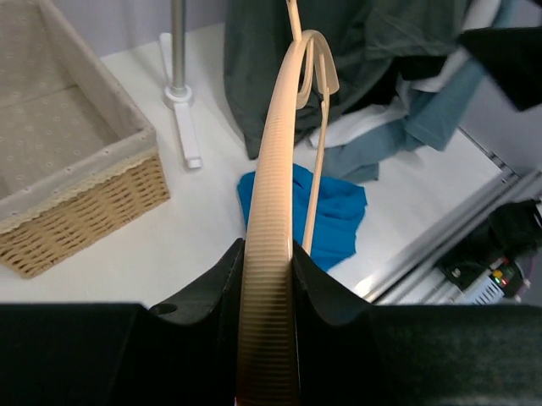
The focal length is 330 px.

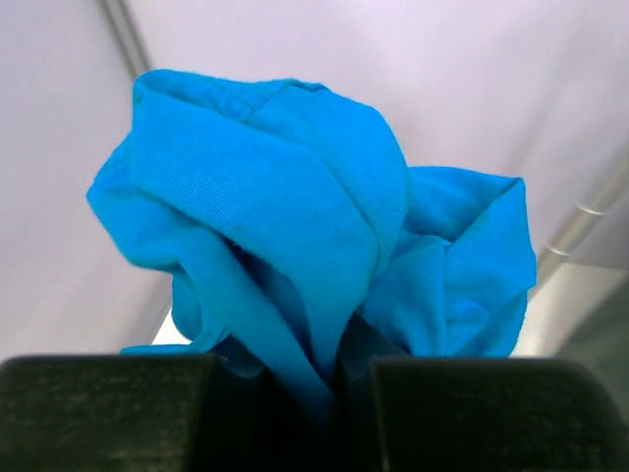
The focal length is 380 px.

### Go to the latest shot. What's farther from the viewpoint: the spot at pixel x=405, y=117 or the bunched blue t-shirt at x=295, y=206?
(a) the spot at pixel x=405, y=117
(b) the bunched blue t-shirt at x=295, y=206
(a) the spot at pixel x=405, y=117

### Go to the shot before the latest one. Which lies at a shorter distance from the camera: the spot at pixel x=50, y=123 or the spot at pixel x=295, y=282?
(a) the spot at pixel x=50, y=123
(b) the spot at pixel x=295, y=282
(b) the spot at pixel x=295, y=282

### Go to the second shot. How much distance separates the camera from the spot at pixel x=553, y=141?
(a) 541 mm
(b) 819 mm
(a) 541 mm

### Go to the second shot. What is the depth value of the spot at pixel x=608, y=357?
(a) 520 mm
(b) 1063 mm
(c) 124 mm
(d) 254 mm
(a) 520 mm

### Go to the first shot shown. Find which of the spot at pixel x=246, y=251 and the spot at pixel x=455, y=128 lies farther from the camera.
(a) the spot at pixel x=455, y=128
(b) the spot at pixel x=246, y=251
(a) the spot at pixel x=455, y=128

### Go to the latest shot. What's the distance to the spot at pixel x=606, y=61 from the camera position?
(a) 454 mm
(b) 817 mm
(a) 454 mm

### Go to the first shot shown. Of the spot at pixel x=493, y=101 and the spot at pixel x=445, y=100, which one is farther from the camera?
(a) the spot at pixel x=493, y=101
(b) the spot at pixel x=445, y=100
(a) the spot at pixel x=493, y=101

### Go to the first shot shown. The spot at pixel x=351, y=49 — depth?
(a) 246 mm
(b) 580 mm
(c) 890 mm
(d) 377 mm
(b) 580 mm

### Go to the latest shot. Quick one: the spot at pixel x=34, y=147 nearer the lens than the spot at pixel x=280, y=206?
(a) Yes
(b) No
(b) No

